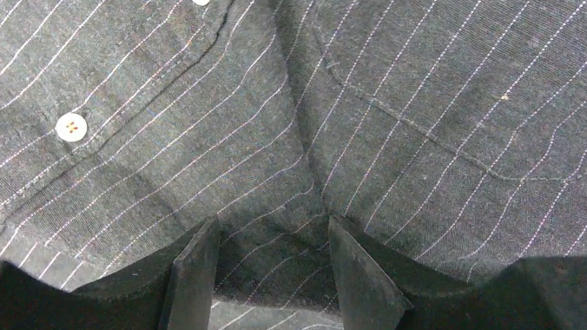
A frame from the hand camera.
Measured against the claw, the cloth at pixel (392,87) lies right.
